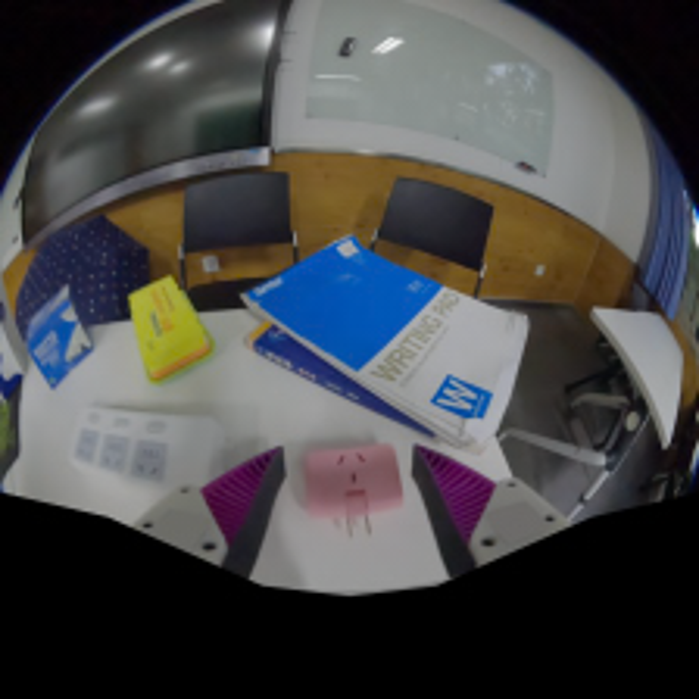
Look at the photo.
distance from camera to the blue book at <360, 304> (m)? 0.323 m
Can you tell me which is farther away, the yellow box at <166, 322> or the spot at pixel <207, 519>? The yellow box at <166, 322>
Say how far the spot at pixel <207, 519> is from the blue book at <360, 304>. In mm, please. 281 mm
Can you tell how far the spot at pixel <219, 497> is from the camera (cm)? 9.5 cm
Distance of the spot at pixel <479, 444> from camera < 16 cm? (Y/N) N
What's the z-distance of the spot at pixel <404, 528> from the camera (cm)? 17.2 cm
